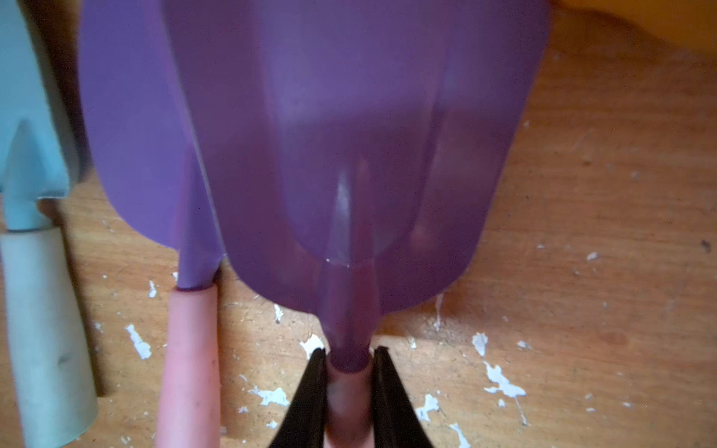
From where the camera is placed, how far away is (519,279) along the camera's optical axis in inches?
3.71

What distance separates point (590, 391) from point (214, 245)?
0.531ft

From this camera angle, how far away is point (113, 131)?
0.10 m

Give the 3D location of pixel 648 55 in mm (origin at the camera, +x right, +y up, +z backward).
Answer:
(87, 44, -73)

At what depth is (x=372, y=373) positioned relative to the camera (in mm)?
79

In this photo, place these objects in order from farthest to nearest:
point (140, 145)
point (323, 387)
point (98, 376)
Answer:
point (98, 376)
point (140, 145)
point (323, 387)

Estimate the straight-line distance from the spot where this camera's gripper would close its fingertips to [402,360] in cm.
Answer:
2.7

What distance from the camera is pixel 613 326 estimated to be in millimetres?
93

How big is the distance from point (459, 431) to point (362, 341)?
82mm

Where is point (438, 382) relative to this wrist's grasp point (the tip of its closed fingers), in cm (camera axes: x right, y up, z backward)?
(3.8, -1.6, -1.5)

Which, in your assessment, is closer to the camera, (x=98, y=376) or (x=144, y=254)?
(x=144, y=254)

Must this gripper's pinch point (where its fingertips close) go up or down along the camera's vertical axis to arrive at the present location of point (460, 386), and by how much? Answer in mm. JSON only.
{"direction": "down", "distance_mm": 17}

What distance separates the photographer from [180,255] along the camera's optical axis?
0.346 feet

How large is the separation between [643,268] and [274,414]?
166 millimetres

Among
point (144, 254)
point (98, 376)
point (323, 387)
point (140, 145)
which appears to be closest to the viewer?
point (323, 387)

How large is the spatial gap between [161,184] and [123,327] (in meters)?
0.08

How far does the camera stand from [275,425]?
130mm

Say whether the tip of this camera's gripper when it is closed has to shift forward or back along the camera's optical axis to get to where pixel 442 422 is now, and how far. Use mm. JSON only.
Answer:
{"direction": "forward", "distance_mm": 19}

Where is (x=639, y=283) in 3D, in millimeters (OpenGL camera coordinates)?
(101, -21, -88)

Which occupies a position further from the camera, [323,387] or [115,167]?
[115,167]

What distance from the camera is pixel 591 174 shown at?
0.271 ft

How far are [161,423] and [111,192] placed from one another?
0.09 meters

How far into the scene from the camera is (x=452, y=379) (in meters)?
0.11

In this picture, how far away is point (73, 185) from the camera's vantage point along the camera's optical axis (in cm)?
10.9

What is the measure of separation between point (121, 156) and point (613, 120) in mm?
174

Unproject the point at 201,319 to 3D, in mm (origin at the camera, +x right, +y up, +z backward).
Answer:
(-62, -39, -104)

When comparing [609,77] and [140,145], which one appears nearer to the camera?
[609,77]
